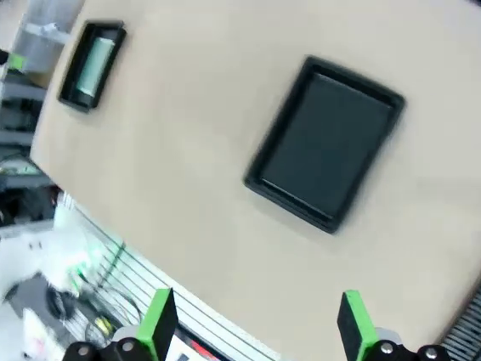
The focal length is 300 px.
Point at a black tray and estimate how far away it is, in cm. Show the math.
Position in the image: (336, 116)
Edge pixels: (277, 118), (368, 166)
Size in the image = √((368 − 277)² + (166 − 118)²) = 103 px
Real size ≈ 12.7 cm
Distance from the camera = focal length × real size ÷ size in the image = 300 × 12.7 ÷ 103 = 37.0 cm
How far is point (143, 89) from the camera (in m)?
0.476
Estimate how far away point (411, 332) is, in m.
0.355
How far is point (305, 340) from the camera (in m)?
0.412
